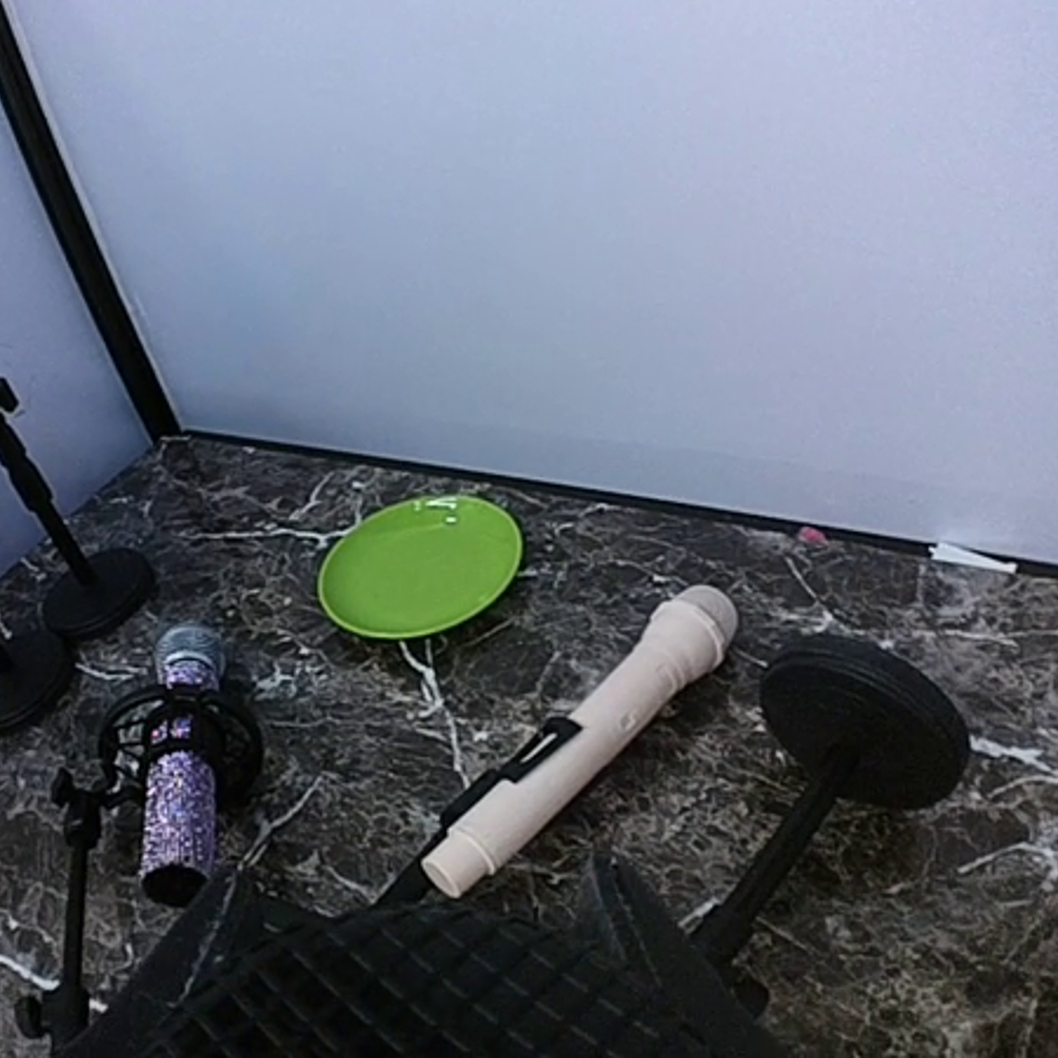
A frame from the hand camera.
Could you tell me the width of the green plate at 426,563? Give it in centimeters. 15.2 centimeters
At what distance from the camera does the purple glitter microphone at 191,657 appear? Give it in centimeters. 51.3 centimeters
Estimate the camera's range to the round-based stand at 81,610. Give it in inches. 25.4 inches
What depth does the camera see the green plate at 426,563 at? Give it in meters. 0.592 meters
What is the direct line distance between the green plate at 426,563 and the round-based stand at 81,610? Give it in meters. 0.304 meters
